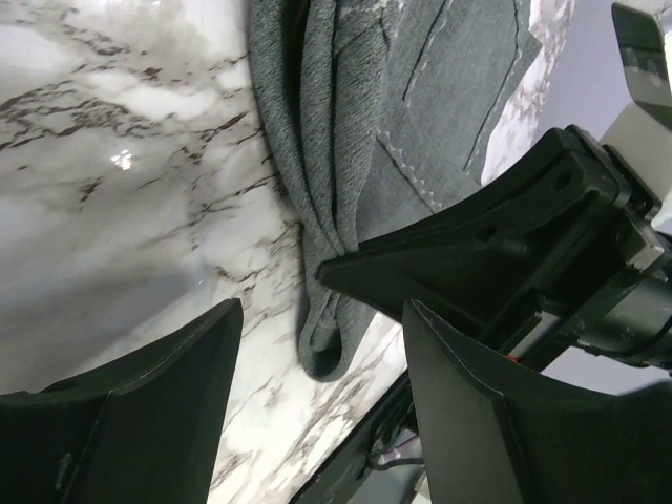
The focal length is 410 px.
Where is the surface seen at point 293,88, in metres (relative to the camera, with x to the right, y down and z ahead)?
(-0.017, -0.062, 0.152)

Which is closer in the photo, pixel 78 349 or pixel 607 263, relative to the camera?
pixel 78 349

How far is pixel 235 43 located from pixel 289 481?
303 mm

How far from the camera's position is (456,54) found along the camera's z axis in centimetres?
26.2

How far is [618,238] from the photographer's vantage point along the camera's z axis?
0.136 metres

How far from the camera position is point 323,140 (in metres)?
0.158

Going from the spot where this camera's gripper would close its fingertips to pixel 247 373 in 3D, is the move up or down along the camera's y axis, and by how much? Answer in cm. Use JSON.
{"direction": "down", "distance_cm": 4.0}

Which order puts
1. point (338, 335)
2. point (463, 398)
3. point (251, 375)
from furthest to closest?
point (338, 335)
point (251, 375)
point (463, 398)

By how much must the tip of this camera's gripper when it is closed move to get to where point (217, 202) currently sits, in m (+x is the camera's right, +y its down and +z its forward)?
(-0.038, -0.039, 0.000)

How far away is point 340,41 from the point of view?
14.2 centimetres

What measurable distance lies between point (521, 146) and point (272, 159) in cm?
48.9

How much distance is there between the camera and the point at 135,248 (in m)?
0.129

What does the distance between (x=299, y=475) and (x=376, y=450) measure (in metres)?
0.175

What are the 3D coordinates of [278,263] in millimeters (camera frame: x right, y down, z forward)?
(-28, 3, 196)

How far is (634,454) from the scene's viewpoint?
0.039 m

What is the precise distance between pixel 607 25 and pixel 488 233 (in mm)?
561

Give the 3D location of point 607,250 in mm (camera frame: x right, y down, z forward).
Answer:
(98, -2, 148)

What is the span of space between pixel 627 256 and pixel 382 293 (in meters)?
0.099

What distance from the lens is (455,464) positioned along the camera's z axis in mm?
86

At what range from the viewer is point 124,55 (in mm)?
105

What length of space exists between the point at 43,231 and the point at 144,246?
0.099ft

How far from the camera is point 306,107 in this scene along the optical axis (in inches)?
5.93

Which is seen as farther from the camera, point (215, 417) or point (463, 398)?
point (215, 417)

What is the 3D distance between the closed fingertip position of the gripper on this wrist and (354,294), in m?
0.053

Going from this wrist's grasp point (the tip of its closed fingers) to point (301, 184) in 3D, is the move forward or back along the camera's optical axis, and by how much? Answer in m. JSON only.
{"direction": "forward", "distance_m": 0.020}

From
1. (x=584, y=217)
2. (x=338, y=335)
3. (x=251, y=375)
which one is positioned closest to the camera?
(x=584, y=217)

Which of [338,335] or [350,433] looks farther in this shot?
[350,433]
